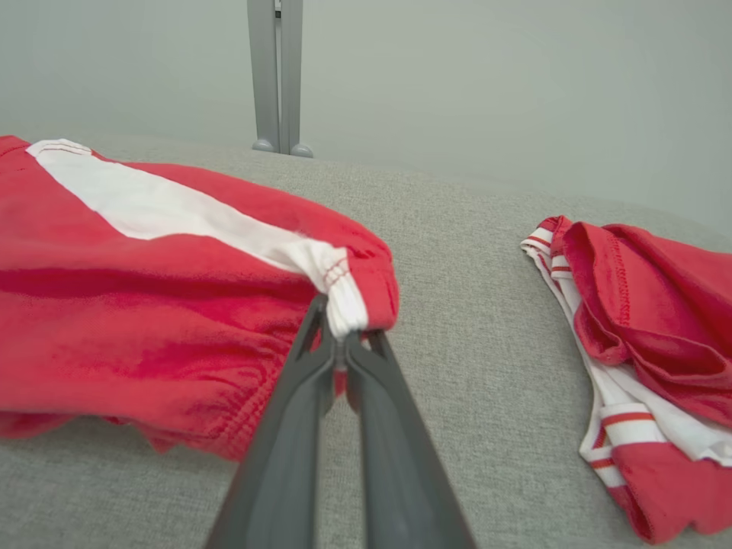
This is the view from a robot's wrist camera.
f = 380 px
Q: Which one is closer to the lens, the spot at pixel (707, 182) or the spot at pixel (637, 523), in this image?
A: The spot at pixel (637, 523)
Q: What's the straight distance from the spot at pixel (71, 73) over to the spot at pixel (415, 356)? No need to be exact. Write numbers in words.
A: Seventy-four centimetres
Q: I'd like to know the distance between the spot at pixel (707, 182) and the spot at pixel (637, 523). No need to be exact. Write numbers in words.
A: Sixty-nine centimetres
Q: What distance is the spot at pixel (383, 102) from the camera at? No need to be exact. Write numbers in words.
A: Fifty-eight centimetres
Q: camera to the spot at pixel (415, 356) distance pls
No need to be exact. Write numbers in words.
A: Twenty centimetres
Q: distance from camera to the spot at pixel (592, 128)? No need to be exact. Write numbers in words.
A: Fifty-nine centimetres
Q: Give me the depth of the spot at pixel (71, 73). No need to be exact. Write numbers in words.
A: Fifty-seven centimetres
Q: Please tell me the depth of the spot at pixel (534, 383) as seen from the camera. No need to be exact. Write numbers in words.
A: Twenty centimetres
